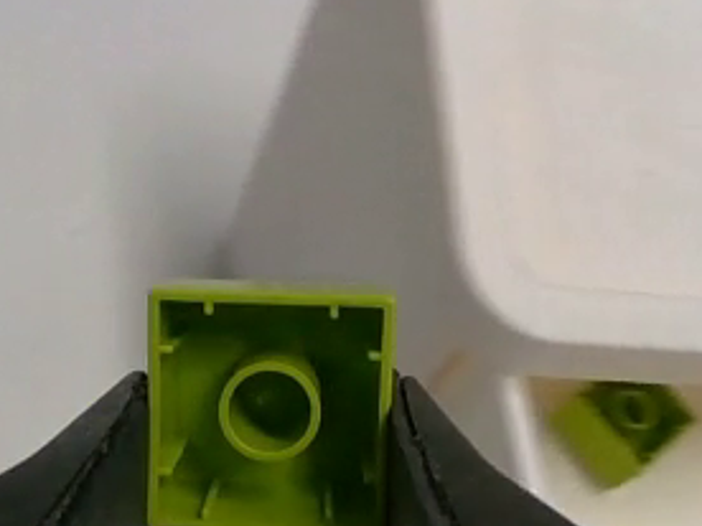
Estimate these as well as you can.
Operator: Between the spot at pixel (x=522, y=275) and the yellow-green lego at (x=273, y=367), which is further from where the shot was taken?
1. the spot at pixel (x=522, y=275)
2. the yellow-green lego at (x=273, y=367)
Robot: 1. the spot at pixel (x=522, y=275)
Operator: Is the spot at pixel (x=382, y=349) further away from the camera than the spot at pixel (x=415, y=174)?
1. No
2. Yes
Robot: 1. No
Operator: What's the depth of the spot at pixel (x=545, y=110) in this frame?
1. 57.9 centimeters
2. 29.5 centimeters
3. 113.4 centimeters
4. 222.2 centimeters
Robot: 2. 29.5 centimeters
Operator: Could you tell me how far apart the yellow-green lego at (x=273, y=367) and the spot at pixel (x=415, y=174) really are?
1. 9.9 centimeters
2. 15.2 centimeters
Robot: 2. 15.2 centimeters
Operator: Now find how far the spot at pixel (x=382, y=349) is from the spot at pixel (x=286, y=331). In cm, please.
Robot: 1.3 centimeters
